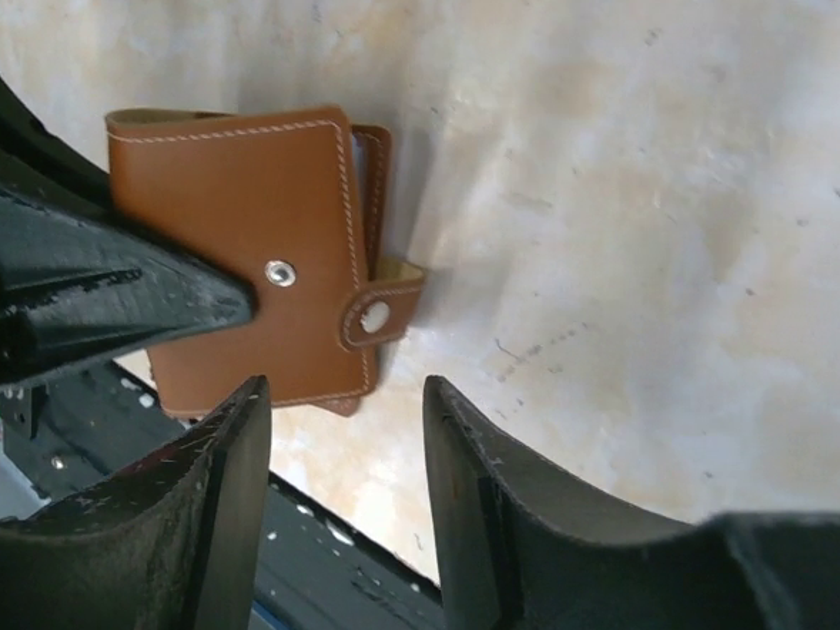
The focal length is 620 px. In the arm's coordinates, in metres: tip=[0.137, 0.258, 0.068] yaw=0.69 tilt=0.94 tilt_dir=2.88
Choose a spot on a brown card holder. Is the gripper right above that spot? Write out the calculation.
Brown card holder: at (240, 184)
Going straight down, the gripper lands at: (464, 347)
Offset right in the image ≈ -0.040 m
Offset up in the image ≈ 0.049 m
Image right, in the arm's axes = (cos(yaw), sin(yaw)) = (cos(0.69), sin(0.69)) = (0.771, 0.637)
Image up, in the arm's axes = (-sin(yaw), cos(yaw)) = (-0.637, 0.771)
Move = offset right × image right + offset up × image up = -0.040 × (0.771, 0.637) + 0.049 × (-0.637, 0.771) = (-0.062, 0.012) m
Goal = tip + move = (0.137, 0.258) + (-0.062, 0.012) = (0.075, 0.270) m
Distance to move = √((-0.062)² + 0.012²) = 0.063 m
Lined up (within 0.02 m)? 0.063 ≥ 0.02, so no
